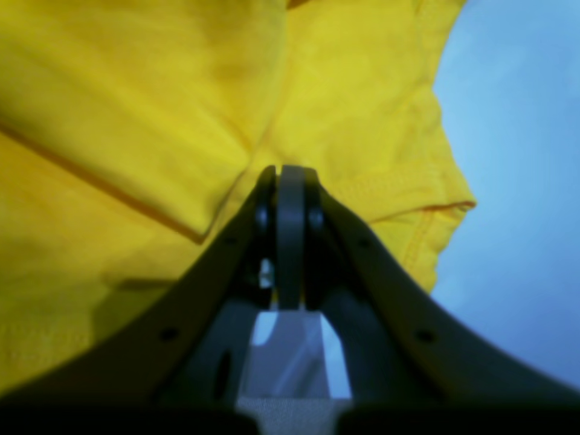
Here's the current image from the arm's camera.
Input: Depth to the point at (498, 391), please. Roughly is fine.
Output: 2 inches from the camera.
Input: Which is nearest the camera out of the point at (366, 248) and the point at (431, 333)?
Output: It's the point at (431, 333).
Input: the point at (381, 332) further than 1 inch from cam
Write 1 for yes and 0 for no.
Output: 1
